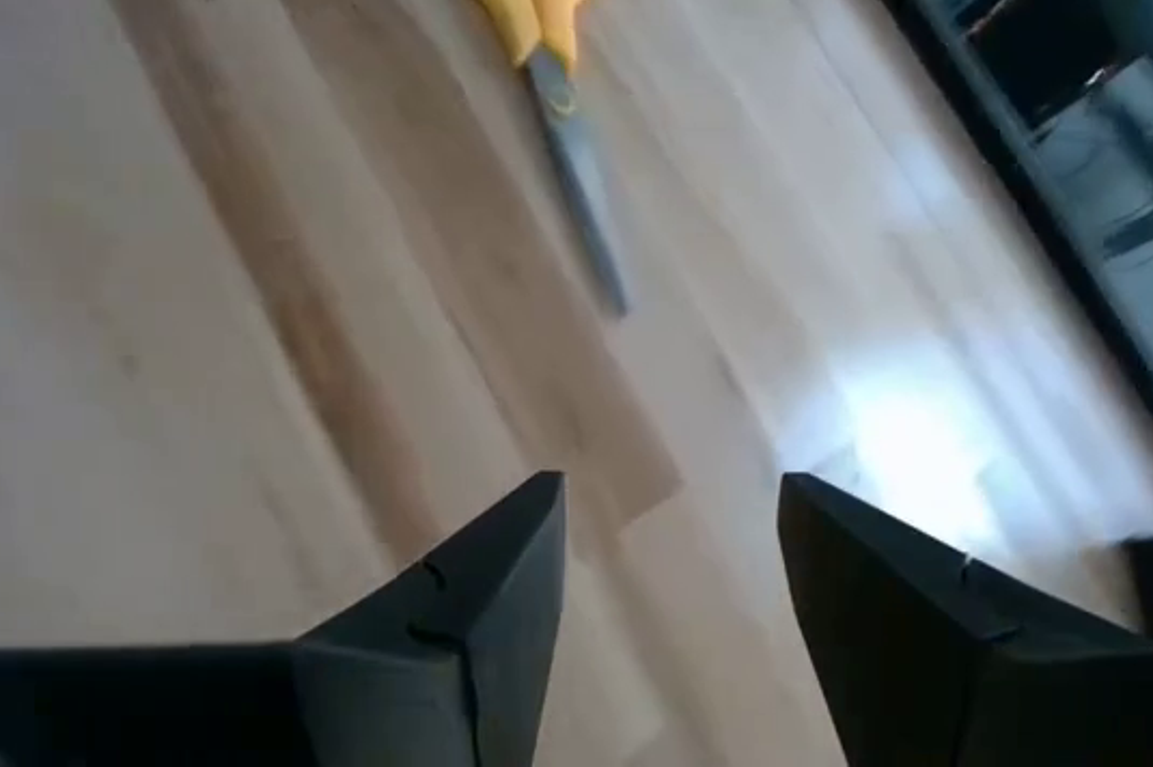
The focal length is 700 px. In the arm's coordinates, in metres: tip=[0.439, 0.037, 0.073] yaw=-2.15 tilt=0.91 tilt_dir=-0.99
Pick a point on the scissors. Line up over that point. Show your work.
Scissors: pixel (548, 63)
Spot straight below the gripper: (506, 585)
Offset right in the picture ≈ 0.000 m
Offset up in the picture ≈ 0.183 m
Picture right, in the arm's axes = (cos(yaw), sin(yaw)) = (cos(-2.15), sin(-2.15)) = (-0.547, -0.837)
Picture up, in the arm's axes = (-sin(yaw), cos(yaw)) = (0.837, -0.547)
Move = offset right × picture right + offset up × picture up = 0.000 × (-0.547, -0.837) + 0.183 × (0.837, -0.547) = (0.153, -0.100) m
New position = tip + move = (0.439, 0.037) + (0.153, -0.100) = (0.592, -0.063) m
Length of the move = √(0.153² + (-0.100)²) = 0.183 m
Already lined up (within 0.02 m)? 0.183 ≥ 0.02, so no
